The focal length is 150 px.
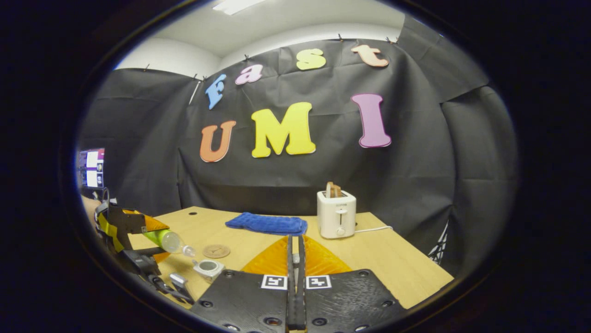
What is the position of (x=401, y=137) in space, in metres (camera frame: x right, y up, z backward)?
(0.459, 0.164, -0.526)

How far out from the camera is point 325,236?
44.8cm

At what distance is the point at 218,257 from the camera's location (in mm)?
312

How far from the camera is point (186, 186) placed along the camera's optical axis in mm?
904

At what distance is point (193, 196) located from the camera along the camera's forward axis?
0.89 metres

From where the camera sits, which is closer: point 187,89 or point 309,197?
point 309,197

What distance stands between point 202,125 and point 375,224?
130.9cm

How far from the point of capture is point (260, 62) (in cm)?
87.3

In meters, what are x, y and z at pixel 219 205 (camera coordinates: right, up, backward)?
(-0.498, -0.258, -0.831)

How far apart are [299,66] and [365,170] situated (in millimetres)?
838

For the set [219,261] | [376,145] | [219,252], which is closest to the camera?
[219,261]

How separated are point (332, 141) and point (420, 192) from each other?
497 mm

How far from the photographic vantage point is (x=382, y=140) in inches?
21.89

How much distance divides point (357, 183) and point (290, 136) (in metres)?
0.41

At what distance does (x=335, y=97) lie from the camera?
0.66 m

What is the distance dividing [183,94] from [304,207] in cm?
160.5

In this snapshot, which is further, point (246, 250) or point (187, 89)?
point (187, 89)

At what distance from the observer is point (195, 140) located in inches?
36.57

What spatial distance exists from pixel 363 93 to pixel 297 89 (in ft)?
1.23

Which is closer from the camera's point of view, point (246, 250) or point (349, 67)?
point (246, 250)

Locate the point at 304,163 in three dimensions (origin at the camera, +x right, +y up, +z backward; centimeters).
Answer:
(3.6, 3.2, -69.3)

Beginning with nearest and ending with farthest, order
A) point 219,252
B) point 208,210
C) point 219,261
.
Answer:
point 219,261, point 219,252, point 208,210

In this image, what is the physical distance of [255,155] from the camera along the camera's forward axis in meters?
0.78
